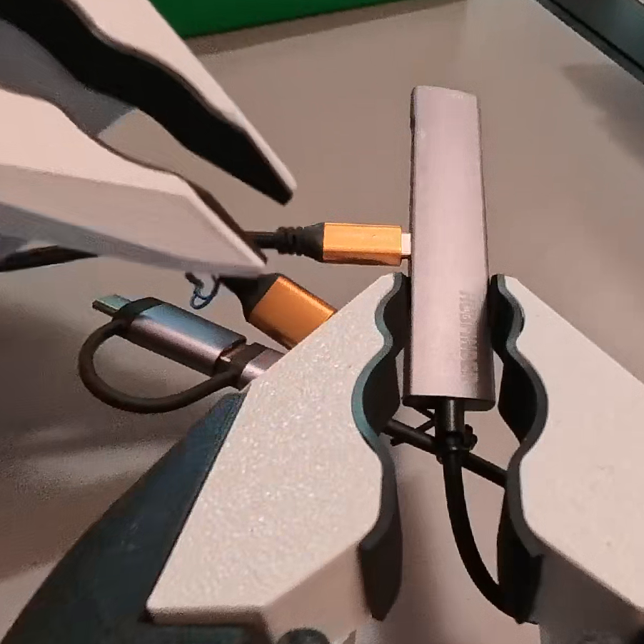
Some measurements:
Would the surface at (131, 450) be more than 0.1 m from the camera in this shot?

Yes

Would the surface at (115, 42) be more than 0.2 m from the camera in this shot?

No

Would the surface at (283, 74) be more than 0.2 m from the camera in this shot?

Yes

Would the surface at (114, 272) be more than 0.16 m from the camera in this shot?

Yes

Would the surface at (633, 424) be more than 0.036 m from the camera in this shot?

Yes

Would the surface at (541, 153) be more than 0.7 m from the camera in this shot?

No

